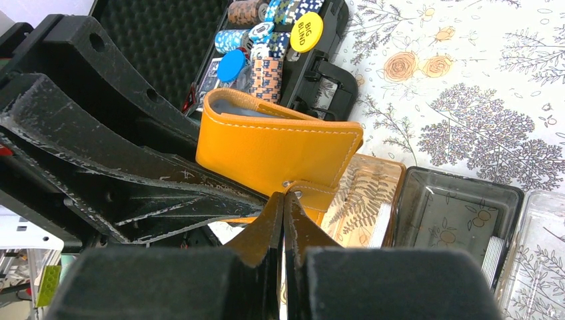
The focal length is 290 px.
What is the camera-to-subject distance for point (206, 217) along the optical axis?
0.17 meters

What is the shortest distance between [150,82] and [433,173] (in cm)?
46.2

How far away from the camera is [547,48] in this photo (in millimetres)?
263

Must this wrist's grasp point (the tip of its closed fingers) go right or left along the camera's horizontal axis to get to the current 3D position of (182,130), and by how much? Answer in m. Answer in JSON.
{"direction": "left", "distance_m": 0.052}

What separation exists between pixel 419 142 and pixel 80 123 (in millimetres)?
299

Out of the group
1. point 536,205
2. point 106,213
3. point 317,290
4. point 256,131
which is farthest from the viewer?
point 536,205

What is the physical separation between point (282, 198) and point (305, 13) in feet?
1.05

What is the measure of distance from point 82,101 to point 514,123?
0.33m

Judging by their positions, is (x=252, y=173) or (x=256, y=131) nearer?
(x=256, y=131)

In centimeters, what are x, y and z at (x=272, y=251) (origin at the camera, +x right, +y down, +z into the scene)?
(-0.3, 2.3, 7.5)

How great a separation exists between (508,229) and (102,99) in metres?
0.27

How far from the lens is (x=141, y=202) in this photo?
0.15 meters

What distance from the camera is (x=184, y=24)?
495 millimetres

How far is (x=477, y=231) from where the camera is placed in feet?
0.85

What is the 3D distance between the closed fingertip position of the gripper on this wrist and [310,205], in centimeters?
1.6

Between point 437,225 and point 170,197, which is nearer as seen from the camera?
point 170,197

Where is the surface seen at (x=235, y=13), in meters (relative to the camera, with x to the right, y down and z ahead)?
(-0.079, -0.236, 0.452)

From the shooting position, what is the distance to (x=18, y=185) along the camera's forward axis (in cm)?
11.8

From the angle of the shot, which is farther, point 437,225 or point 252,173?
point 437,225

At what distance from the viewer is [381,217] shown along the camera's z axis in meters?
0.26

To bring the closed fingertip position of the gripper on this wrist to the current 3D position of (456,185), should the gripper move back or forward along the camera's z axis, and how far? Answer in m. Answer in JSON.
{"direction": "forward", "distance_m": 0.102}

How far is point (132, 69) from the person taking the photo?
136mm

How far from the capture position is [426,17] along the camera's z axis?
1.110 ft

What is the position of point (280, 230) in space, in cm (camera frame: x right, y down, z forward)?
(-0.1, 2.2, 9.5)

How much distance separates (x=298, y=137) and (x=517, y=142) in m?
0.25

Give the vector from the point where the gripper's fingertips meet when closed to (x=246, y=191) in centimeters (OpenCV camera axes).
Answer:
(-2.0, -0.3, 0.8)

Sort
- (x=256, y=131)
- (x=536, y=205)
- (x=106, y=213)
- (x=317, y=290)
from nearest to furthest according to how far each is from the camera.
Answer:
(x=317, y=290)
(x=256, y=131)
(x=106, y=213)
(x=536, y=205)
